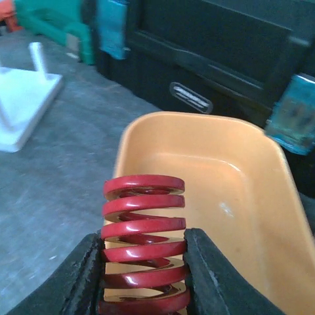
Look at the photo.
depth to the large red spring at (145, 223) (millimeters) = 84
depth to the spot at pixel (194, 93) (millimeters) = 321
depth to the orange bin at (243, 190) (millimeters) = 308
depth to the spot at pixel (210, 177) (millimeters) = 316
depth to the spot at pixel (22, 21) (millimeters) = 499
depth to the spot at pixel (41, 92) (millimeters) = 371
